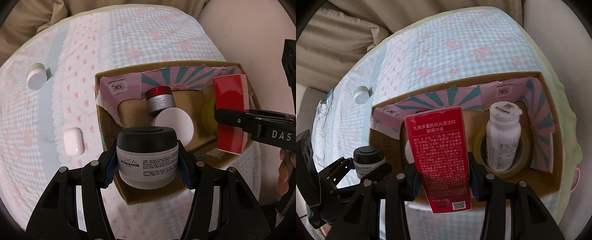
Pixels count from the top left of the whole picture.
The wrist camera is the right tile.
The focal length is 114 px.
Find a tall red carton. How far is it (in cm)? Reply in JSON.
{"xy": [439, 159], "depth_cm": 8.6}
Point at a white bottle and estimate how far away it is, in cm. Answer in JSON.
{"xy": [503, 136], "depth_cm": 11.9}
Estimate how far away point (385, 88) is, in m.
0.341
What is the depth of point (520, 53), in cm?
19.3
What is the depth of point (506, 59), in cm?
20.8
